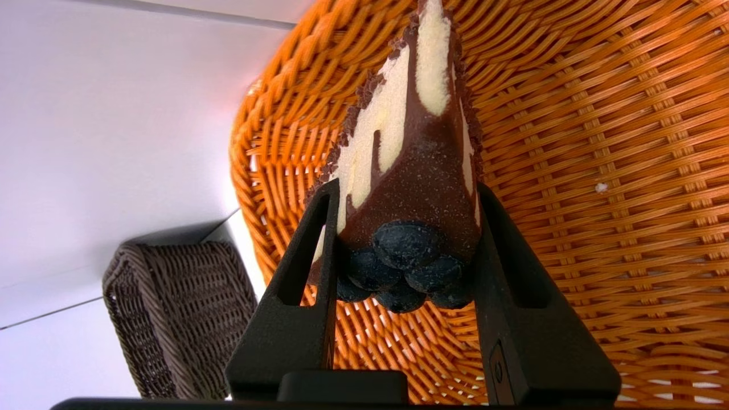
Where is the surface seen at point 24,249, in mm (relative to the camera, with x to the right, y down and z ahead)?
(-261, 32, 279)

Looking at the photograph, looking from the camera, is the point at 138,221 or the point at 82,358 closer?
the point at 138,221

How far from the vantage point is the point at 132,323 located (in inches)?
21.56

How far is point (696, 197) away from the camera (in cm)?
12.2

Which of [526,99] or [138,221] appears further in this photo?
[138,221]

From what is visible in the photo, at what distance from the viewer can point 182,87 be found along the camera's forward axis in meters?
0.152

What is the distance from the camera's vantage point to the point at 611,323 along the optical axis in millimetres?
146

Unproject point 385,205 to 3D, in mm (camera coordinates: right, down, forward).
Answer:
(4, 0, 83)

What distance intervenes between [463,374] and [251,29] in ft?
0.597

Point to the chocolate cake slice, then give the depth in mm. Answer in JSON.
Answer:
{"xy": [421, 171], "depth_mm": 76}

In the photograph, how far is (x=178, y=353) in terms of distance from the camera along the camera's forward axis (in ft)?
1.067

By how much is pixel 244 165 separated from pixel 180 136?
0.130 feet

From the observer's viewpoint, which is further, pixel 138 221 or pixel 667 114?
pixel 138 221

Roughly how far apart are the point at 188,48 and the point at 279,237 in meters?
0.095

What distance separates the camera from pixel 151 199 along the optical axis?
10.58 inches

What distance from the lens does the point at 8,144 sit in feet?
0.477

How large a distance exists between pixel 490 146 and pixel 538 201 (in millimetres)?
32

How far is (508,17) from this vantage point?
0.127 m
